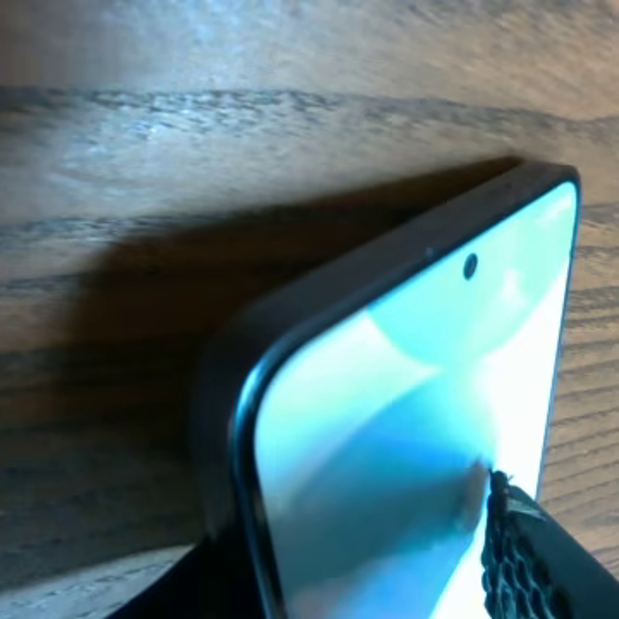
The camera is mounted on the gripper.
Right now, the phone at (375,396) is 3.6 centimeters from the gripper tips.
